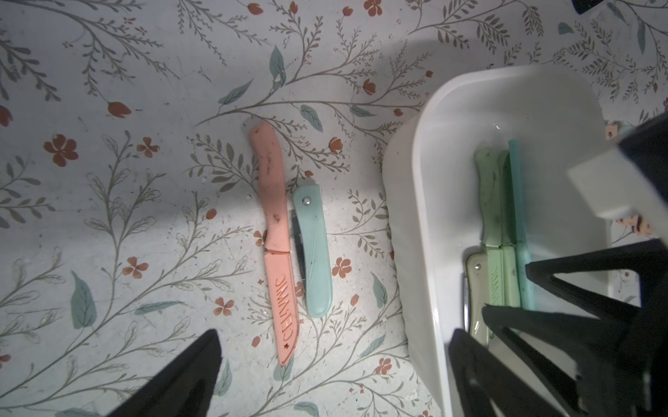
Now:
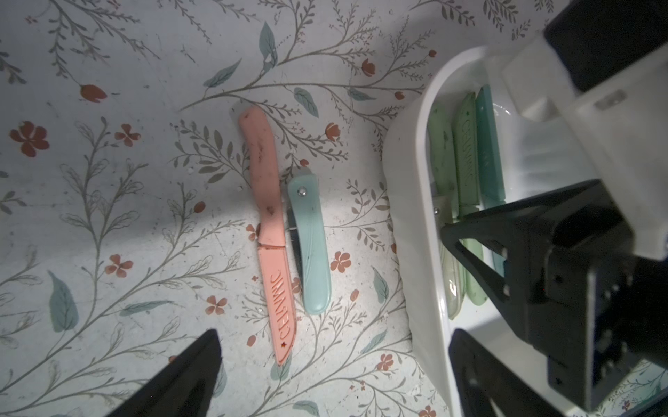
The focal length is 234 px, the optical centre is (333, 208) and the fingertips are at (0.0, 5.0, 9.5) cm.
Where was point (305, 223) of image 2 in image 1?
[309, 230]
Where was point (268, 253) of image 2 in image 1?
[273, 258]
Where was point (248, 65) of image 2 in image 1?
[259, 85]
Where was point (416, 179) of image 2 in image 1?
[412, 190]
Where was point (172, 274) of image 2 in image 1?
[184, 276]
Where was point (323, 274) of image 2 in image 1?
[325, 279]
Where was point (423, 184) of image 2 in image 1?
[419, 195]
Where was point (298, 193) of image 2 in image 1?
[302, 202]
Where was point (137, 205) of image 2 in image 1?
[155, 211]
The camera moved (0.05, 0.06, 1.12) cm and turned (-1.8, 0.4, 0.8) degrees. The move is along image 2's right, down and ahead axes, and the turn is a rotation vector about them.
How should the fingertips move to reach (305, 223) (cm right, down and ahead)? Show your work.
Same point in image 1: (309, 230)
Lens distortion: small
With the camera's turn undone = (309, 230) rotated by (1.8, -0.4, -0.8) degrees = (308, 223)
Disparity in x = 308 - 305 = 3 px, too small to triangulate
Estimated depth ~ 16.4 cm
Right of the camera = (x - centre x) * depth / focal length = (305 - 333) * 16.4 / 234 = -2.0 cm
Down from the camera = (y - centre y) * depth / focal length = (223 - 208) * 16.4 / 234 = 1.1 cm
From the fingertips = (right, down, depth) - fingertips = (-2.0, 1.1, 16.4) - (0.0, 5.0, 9.5) = (-2.0, -3.9, 6.9) cm
If I closed now, would that point be between the fingertips? no
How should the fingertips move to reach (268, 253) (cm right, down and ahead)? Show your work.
Same point in image 1: (273, 258)
Lens distortion: small
With the camera's turn undone = (273, 258) rotated by (1.8, -0.4, -0.8) degrees = (272, 251)
Disparity in x = 272 - 268 = 4 px, too small to triangulate
Estimated depth ~ 16.1 cm
Right of the camera ~ -4.5 cm
Down from the camera ~ 2.9 cm
From the fingertips = (right, down, depth) - fingertips = (-4.5, 2.9, 16.1) - (0.0, 5.0, 9.5) = (-4.5, -2.1, 6.6) cm
If I closed now, would that point be between the fingertips? no
